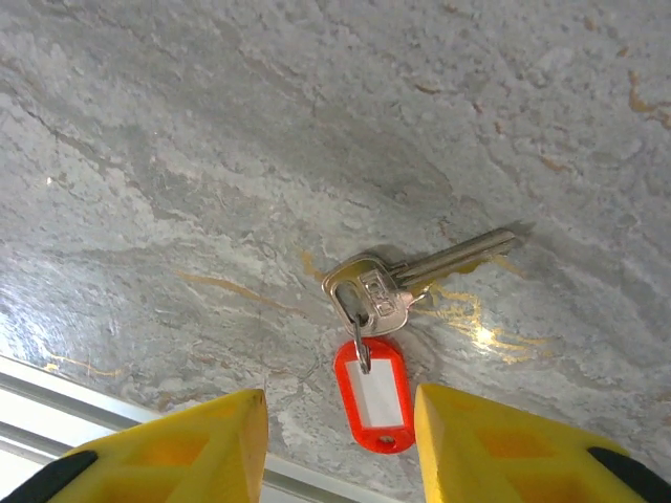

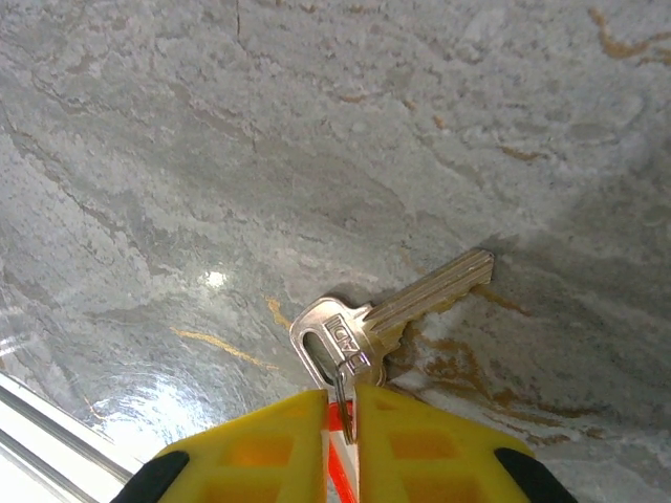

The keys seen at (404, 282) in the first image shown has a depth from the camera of 11.5cm.
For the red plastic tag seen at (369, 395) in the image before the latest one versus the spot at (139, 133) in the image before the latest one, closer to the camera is the spot at (139, 133) in the image before the latest one.
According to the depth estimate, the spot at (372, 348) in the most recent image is 9.4cm from the camera.
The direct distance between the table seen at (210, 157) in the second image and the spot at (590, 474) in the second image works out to 11.0cm.
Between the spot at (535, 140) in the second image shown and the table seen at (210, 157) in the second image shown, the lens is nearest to the spot at (535, 140) in the second image shown.
